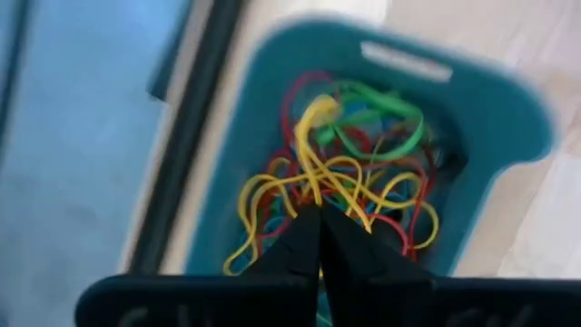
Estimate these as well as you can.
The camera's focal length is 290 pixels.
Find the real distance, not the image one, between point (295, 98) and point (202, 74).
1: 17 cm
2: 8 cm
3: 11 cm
2
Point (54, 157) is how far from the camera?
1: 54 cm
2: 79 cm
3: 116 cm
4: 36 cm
3
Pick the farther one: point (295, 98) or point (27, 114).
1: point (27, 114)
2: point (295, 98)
1
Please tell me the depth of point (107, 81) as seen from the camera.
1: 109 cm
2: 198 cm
1
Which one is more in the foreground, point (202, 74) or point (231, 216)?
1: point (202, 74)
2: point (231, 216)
2
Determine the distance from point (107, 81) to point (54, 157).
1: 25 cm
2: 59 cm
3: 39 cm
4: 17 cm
3
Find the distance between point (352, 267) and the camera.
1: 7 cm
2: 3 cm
1
